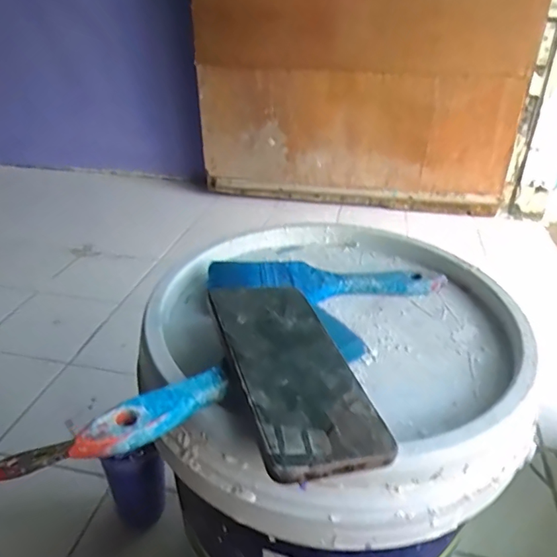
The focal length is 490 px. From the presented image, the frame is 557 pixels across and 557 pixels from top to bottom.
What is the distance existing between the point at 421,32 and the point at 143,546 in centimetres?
127.4

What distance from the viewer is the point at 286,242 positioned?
0.51 meters

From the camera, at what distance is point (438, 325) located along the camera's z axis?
1.312 ft

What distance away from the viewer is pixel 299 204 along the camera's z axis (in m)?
1.53

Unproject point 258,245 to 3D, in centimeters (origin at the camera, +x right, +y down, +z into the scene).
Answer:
(-2.0, -3.4, 49.9)

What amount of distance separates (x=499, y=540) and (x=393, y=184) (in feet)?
3.34

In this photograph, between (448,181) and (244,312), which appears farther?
(448,181)

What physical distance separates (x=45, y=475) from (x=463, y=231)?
1.16 meters

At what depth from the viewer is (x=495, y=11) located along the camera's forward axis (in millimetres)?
1190

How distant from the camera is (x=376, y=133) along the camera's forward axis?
4.483 ft

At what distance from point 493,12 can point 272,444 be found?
130.3cm

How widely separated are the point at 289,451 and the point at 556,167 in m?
1.42

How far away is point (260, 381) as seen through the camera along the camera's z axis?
287 mm

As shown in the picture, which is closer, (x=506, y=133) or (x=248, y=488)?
(x=248, y=488)

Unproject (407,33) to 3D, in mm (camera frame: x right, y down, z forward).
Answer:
(329, -627, 1259)

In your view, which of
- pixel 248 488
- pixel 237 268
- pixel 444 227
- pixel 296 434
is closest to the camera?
pixel 296 434

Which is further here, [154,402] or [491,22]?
[491,22]

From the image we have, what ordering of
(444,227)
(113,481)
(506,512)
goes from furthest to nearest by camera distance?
(444,227) > (506,512) > (113,481)

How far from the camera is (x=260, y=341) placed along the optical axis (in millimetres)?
318

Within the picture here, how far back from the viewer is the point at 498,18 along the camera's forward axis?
1.20m

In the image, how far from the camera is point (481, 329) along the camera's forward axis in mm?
396

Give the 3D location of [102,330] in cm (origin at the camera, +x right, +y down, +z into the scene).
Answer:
(-34.3, 10.1, 96.1)

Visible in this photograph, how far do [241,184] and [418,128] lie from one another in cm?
53.1
